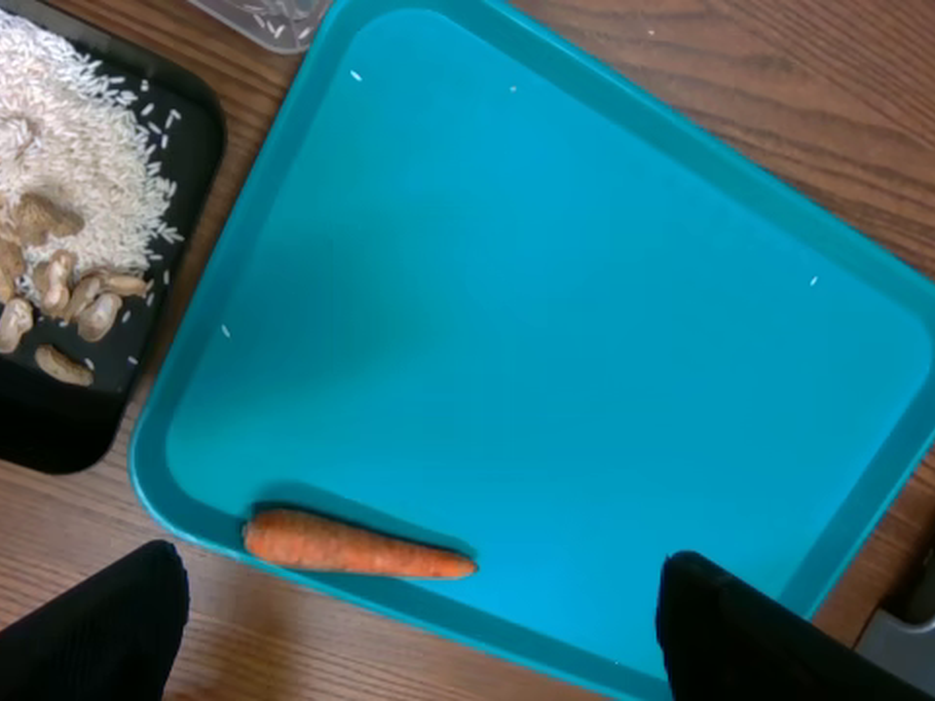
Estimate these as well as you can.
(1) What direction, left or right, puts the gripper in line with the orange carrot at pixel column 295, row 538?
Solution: Left
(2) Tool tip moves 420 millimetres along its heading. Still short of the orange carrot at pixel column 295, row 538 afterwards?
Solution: No
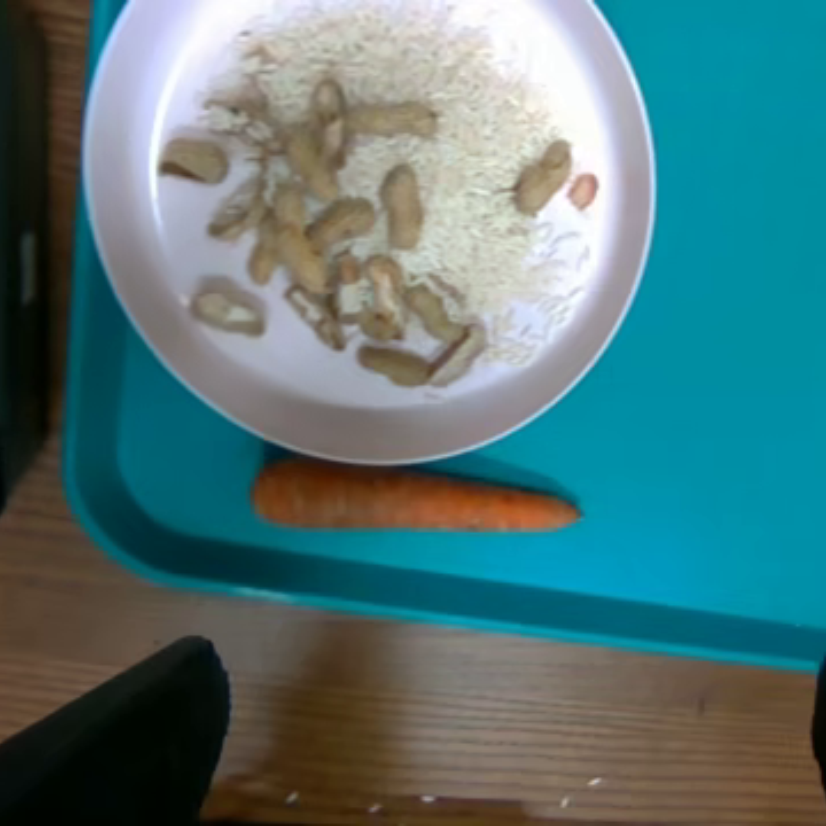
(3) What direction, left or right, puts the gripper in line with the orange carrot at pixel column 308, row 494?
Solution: Left
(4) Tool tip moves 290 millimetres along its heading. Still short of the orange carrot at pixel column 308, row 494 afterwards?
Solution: No
